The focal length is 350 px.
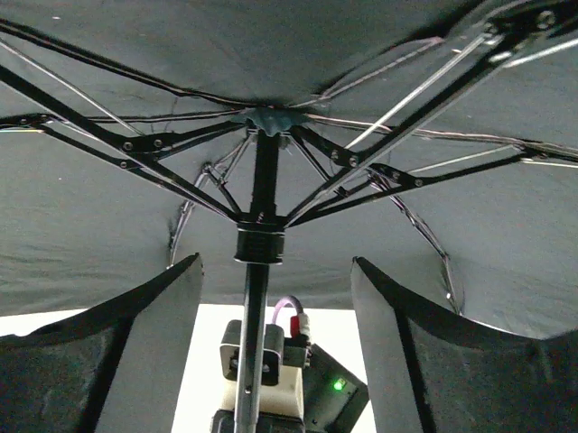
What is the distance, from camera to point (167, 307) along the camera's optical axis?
105 millimetres

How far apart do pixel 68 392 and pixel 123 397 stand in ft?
0.068

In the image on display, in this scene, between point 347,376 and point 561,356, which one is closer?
point 561,356

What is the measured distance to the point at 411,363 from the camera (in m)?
0.075

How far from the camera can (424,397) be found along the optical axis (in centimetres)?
6.8

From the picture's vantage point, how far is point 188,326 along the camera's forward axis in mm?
127

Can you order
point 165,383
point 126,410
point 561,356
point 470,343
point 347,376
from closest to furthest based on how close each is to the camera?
point 561,356
point 470,343
point 126,410
point 165,383
point 347,376

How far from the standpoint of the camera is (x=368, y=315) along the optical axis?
118 millimetres

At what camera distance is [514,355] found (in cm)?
4.4

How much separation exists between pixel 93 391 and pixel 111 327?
0.013m

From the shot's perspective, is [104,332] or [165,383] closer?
[104,332]

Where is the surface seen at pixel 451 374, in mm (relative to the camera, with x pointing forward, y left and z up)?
(57, -26, -25)

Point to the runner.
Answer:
[260,245]

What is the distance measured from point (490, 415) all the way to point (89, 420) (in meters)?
0.073

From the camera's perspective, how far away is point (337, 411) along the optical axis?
0.992ft

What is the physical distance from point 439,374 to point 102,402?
6.5 cm

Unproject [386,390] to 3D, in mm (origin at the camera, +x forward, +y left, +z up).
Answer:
(96, -26, -46)

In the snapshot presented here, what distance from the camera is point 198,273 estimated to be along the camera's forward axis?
139mm
